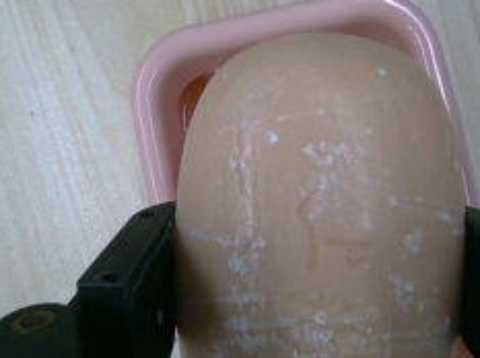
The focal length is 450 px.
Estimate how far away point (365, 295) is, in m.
0.072
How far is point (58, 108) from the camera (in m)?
0.150
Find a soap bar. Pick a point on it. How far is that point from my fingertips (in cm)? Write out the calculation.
Where the fingertips would meet: at (304, 233), depth ≈ 11.2 cm
Soap bar: at (320, 196), depth ≈ 7.2 cm
Forward = object depth − fingertip depth = 7.2 − 11.2 = -4.0 cm
Right of the fingertips ≈ -0.1 cm
Down from the fingertips ≈ -0.9 cm
Total distance = √(forward² + right² + down²) = √((-4.0)² + (-0.1)² + (-0.9)²) = 4.1 cm
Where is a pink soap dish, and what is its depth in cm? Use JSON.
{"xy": [373, 15], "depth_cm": 11.6}
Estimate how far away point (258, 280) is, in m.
0.073
